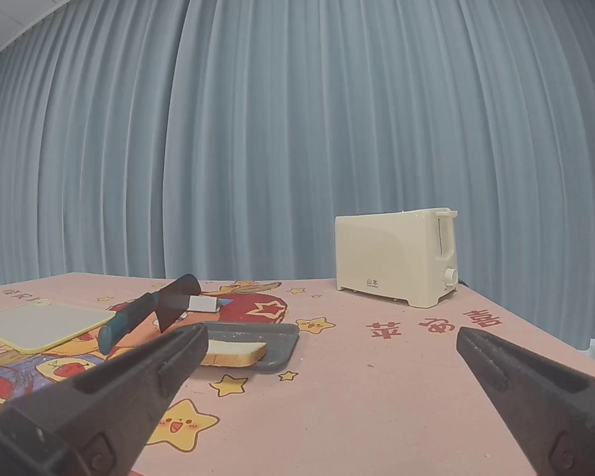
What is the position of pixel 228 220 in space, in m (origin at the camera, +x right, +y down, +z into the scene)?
(-0.328, -0.080, 1.255)

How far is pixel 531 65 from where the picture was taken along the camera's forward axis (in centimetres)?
88.4

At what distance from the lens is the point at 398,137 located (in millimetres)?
1071

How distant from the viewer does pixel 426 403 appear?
191mm

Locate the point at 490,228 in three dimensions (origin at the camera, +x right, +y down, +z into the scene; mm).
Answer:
(871, -19, 1021)

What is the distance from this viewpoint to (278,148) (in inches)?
45.26

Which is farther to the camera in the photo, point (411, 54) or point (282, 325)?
point (411, 54)

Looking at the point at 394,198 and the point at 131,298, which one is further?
the point at 394,198

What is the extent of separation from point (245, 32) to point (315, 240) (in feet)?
3.697

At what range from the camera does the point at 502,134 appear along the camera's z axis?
96.4 cm

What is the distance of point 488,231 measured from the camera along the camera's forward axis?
3.362ft

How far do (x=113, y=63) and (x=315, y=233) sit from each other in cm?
164.6

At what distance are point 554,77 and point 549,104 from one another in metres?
0.199

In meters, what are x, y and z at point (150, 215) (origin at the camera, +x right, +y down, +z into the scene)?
(-0.731, -0.092, 1.252)

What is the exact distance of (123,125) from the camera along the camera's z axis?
129.3 centimetres

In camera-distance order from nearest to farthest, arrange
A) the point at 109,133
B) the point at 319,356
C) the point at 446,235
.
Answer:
1. the point at 319,356
2. the point at 446,235
3. the point at 109,133

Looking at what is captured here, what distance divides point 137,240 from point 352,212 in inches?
42.84

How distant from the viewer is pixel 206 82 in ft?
3.857

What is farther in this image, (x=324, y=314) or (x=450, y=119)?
(x=450, y=119)

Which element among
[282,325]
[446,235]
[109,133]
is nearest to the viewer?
[282,325]

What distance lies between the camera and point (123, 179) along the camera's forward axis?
1.303 m

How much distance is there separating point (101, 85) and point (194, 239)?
119.3cm

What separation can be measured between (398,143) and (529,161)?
677mm
